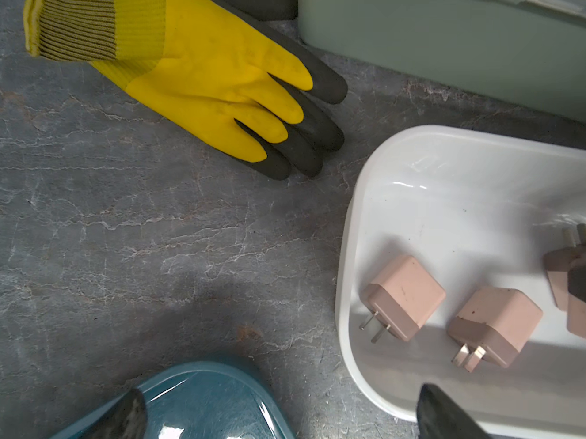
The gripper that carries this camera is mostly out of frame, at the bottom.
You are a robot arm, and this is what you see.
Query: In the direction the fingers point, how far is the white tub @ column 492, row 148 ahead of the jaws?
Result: 4.8 inches
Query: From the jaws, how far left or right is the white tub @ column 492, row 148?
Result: 5.2 inches right
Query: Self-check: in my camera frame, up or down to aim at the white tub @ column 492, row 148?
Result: Up
